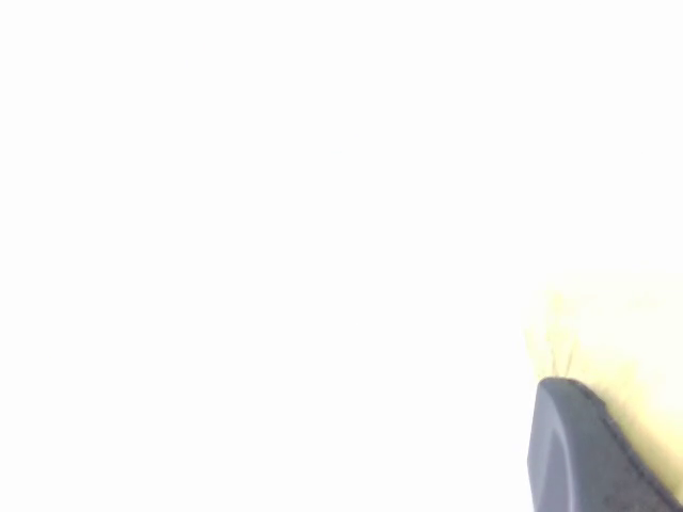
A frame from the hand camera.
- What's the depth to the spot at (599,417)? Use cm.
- around 9.7cm
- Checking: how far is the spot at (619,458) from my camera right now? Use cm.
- around 8.6cm
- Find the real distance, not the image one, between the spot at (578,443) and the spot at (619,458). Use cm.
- around 0.6cm
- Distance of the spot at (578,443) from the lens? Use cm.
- around 9.0cm
